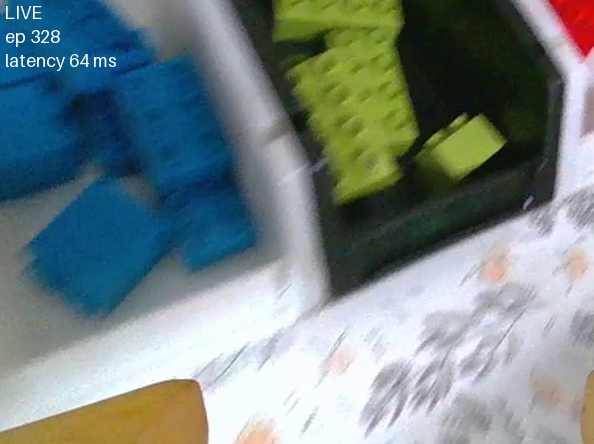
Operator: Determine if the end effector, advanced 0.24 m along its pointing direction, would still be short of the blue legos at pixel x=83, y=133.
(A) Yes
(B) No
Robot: (B)
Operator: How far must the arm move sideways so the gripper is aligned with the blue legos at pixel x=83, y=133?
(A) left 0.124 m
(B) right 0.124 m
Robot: (A)
